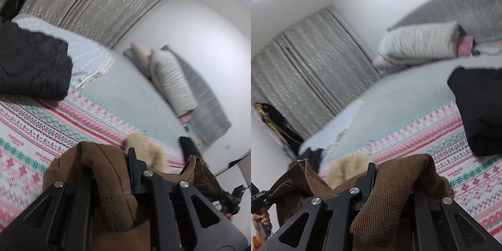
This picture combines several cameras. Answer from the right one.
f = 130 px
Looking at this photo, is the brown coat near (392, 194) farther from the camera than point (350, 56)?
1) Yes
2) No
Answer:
2
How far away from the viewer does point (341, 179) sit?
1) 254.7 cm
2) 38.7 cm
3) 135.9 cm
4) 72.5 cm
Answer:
2
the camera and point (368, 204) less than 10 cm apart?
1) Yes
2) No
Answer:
1
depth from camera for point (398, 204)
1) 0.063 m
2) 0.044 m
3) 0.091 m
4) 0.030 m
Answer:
1
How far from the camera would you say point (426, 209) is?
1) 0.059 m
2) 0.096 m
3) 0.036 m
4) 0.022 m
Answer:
1
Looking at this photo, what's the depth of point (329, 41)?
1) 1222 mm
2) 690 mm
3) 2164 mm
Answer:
3
